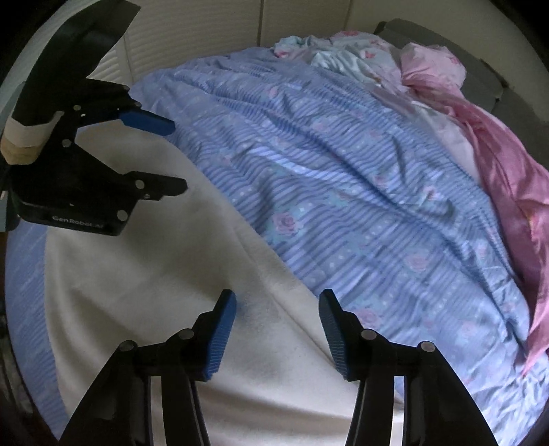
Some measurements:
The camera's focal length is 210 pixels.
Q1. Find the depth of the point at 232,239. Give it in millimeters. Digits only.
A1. 150

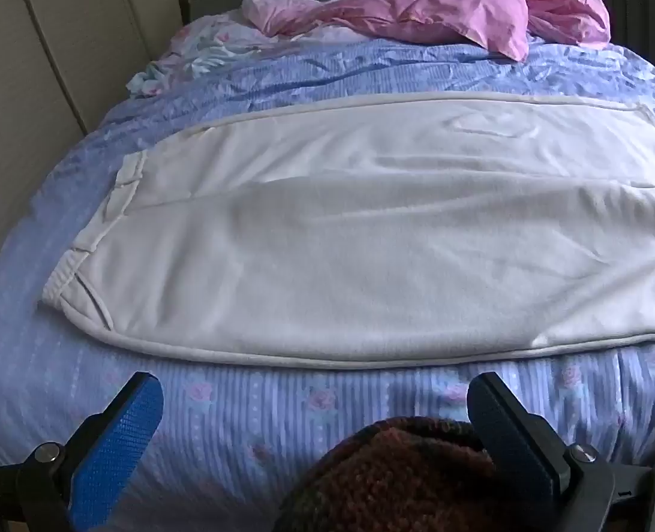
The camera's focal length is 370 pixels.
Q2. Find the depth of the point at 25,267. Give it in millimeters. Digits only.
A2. 451

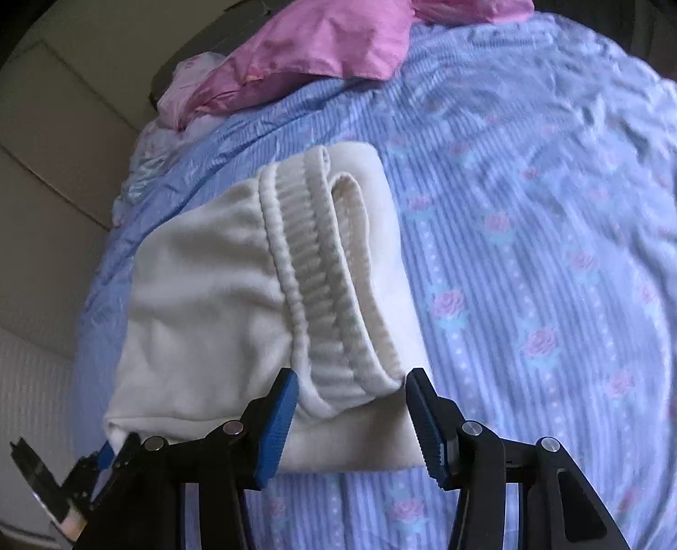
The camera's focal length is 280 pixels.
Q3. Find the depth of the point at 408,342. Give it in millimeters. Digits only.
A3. 134

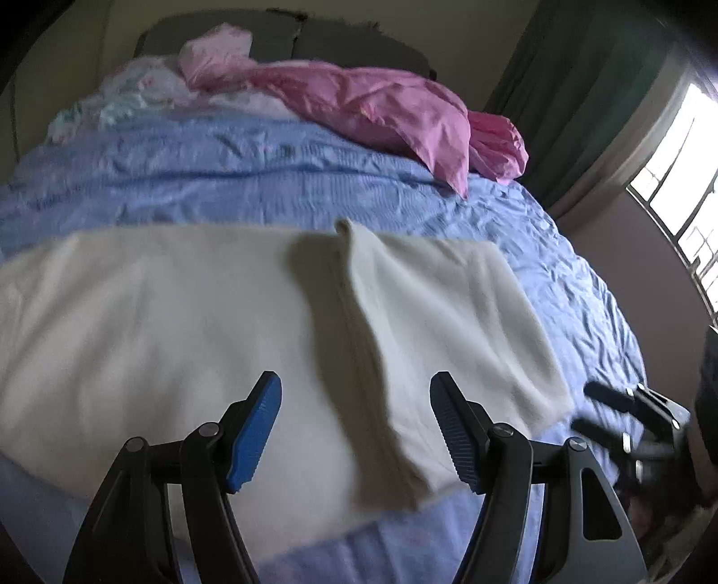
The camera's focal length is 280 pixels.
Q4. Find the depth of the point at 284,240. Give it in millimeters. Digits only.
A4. 252

